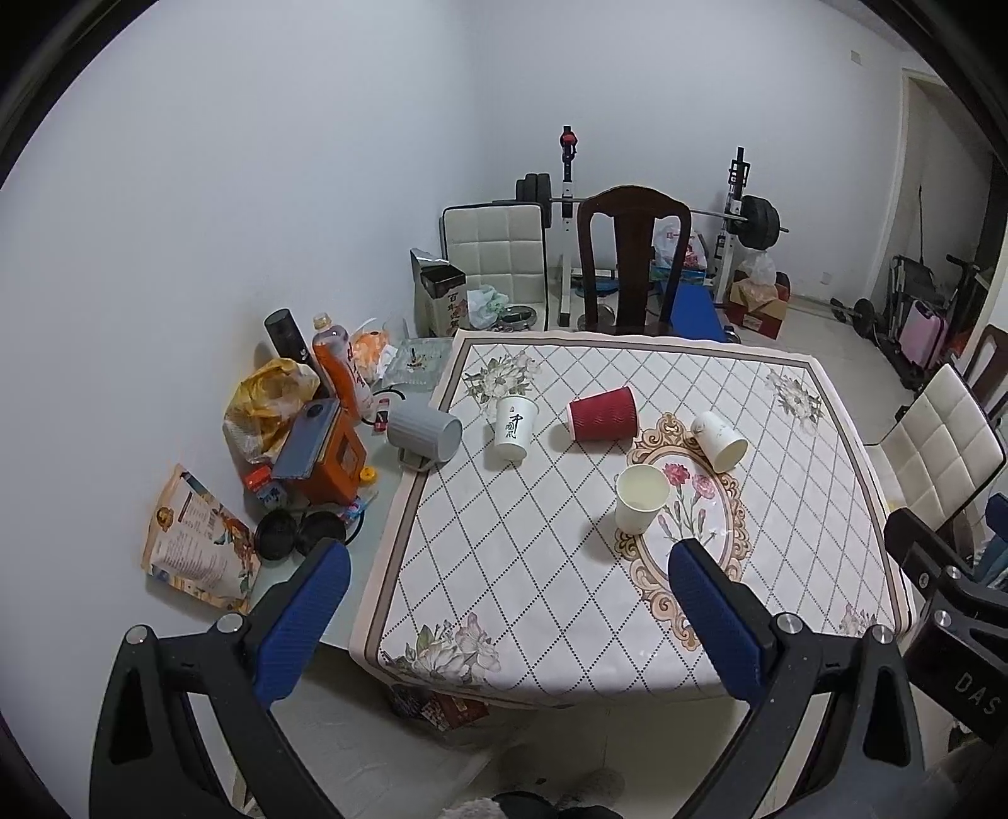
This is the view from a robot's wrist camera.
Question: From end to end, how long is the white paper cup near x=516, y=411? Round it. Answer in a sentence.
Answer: Taking its longest dimension, the white paper cup near x=516, y=411 measures about 0.10m.

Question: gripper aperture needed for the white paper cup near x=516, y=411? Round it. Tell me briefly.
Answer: Measured across, the white paper cup near x=516, y=411 comes to 0.06m.

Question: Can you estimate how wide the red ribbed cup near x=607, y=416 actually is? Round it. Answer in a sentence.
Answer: Side to side, the width of the red ribbed cup near x=607, y=416 is about 0.07m.

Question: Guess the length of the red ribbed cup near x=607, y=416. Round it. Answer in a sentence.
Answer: The true length of the red ribbed cup near x=607, y=416, not its pixel size, is 0.11m.

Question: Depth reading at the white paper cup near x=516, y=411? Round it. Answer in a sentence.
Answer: By my estimate, the white paper cup near x=516, y=411 is 0.62m from the camera.

